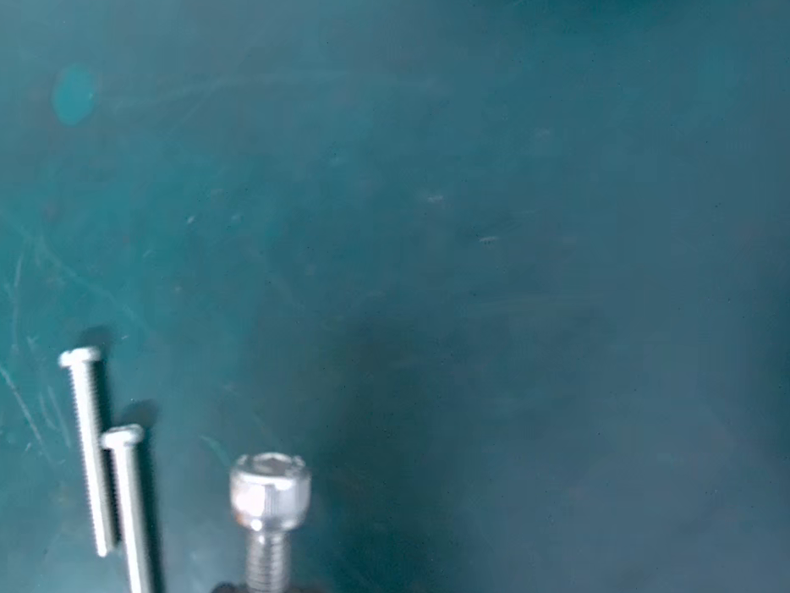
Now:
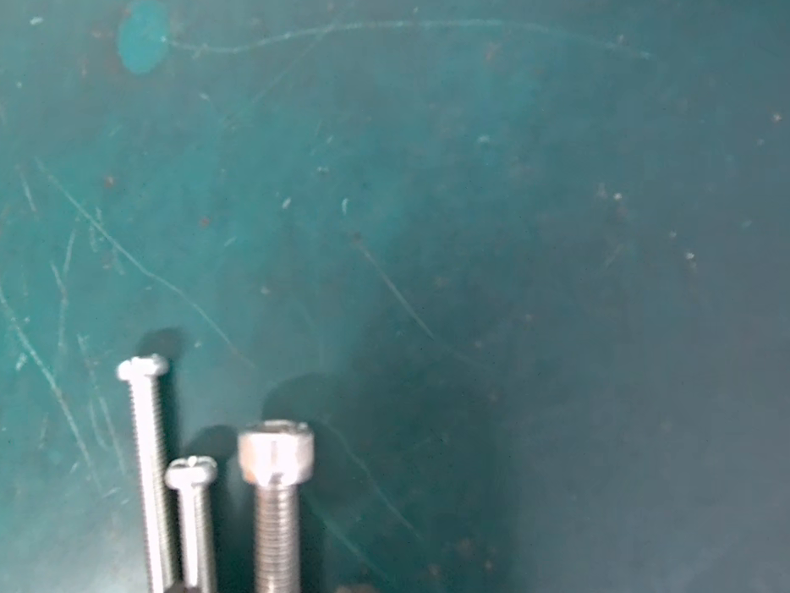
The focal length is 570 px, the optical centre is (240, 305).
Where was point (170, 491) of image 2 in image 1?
[105, 452]
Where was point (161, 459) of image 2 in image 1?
[97, 429]
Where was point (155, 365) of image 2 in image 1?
[90, 353]
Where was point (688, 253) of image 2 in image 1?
[488, 237]
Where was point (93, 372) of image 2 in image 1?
[41, 367]
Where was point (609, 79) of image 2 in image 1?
[425, 111]
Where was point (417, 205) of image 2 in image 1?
[290, 215]
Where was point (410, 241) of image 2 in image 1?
[286, 242]
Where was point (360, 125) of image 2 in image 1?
[244, 156]
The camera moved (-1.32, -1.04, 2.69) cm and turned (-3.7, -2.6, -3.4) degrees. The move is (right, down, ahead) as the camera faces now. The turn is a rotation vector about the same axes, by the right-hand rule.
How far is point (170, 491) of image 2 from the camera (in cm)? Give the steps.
In image 1: (105, 452)
Lens distortion: small, but non-square pixels can throw off triangulation
Depth by eye ≈ 10.7 cm
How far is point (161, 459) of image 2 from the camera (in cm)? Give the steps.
In image 1: (97, 429)
Lens distortion: small, but non-square pixels can throw off triangulation
Depth by eye ≈ 10.7 cm
